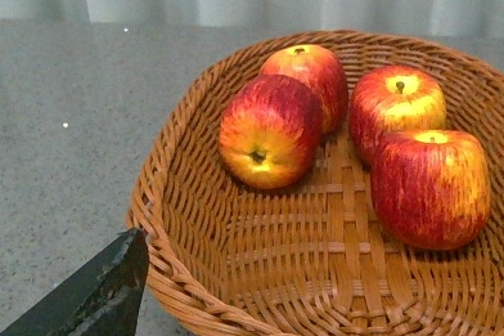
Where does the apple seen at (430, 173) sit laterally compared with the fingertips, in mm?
54 to the right

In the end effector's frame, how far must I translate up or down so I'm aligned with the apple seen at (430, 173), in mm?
82 down

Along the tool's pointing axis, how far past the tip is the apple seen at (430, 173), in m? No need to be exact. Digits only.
0.14

